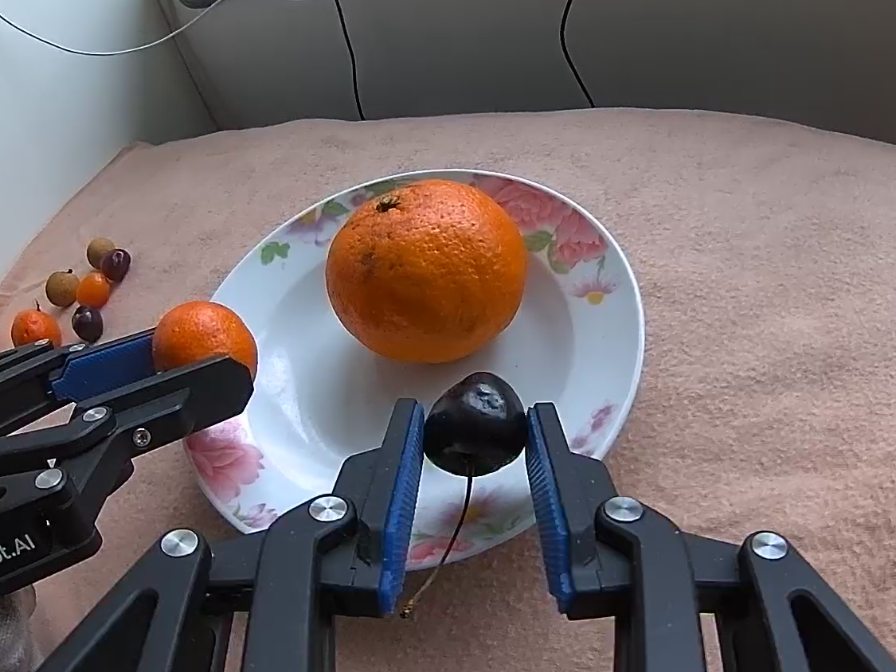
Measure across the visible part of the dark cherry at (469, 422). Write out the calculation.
Real span ≈ 2.3 cm
Edges: (448, 390), (499, 467)
Span in the image = √((499 - 448)² + (467 - 390)²) = 92 px
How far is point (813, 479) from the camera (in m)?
0.128
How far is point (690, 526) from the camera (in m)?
0.129
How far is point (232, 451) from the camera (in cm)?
15.5
